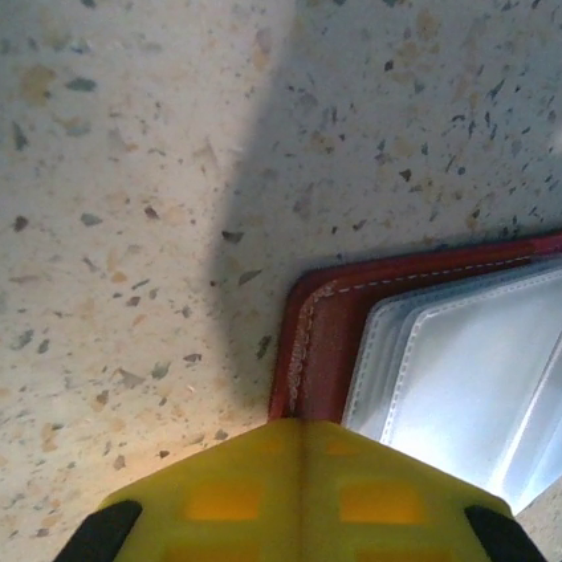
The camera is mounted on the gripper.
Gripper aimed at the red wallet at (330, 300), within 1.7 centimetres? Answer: No
